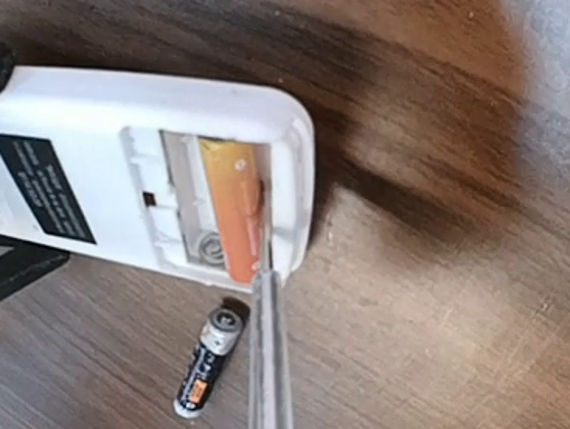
**does point (x=404, y=20) sit further than 20 cm away from the lens
True or false?**
false

**what depth is point (x=25, y=314) at
Measure in centimetres.**
18.3 cm

**depth check: point (x=160, y=268) vs point (x=294, y=118), which is farther**
point (x=160, y=268)

**How far do you reckon point (x=294, y=118) is from point (x=160, y=268) in centimetres?**
5.5 cm

**If I'm looking through this camera, how far away is point (x=530, y=258) in centimetres?**
11.5 cm

